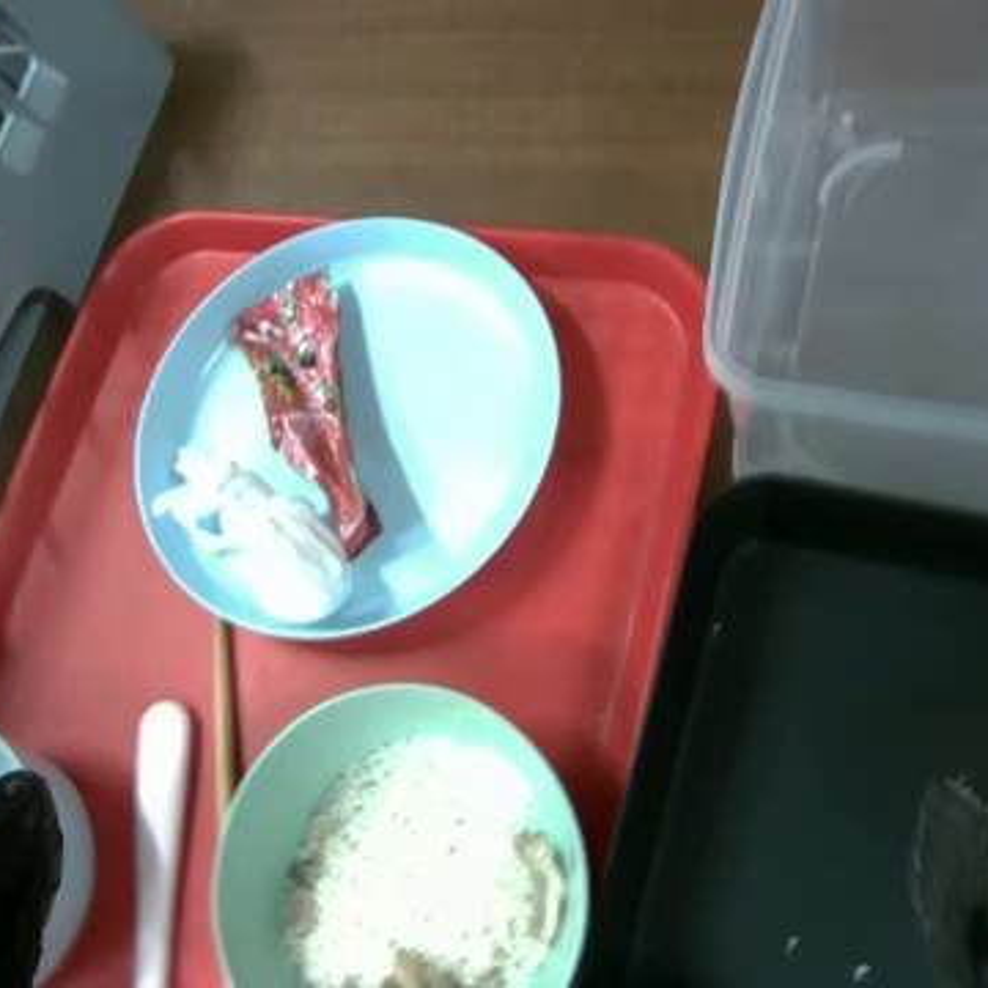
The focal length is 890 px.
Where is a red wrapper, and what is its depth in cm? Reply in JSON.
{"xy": [289, 327], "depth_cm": 39.2}
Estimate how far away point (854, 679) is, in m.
0.30
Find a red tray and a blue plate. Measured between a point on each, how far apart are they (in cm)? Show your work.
Red tray: pixel (75, 646), depth ≈ 37.9 cm
Blue plate: pixel (448, 341), depth ≈ 37.4 cm
Gap across the image ≈ 20.6 cm
Depth gap = 37.9 - 37.4 = 0.5 cm
Distance = √(gap across the image² + depth gap²) = √(20.6² + 0.5²) = 20.6 cm
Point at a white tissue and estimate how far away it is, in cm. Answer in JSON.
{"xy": [278, 536], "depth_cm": 35.2}
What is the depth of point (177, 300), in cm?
43.0
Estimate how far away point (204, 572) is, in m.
0.37
